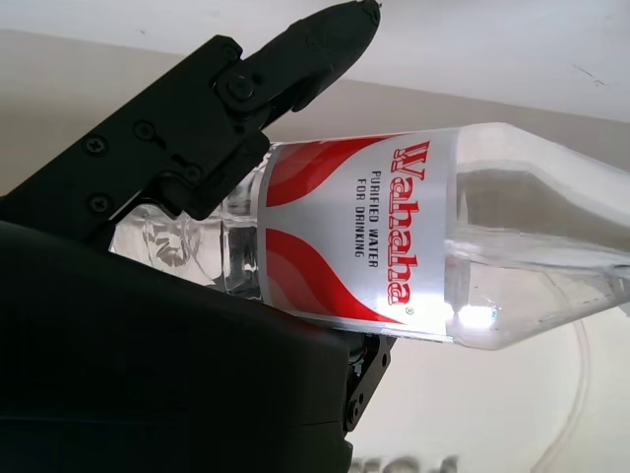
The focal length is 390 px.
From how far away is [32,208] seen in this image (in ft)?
0.206

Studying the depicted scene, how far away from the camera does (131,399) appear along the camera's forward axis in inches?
2.10

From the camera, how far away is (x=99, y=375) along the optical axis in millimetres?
51

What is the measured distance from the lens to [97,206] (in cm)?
6.7

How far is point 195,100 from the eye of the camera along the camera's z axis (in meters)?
0.078

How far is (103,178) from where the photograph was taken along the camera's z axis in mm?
68

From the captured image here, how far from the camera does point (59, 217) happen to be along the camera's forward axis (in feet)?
0.211

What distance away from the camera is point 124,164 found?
70mm
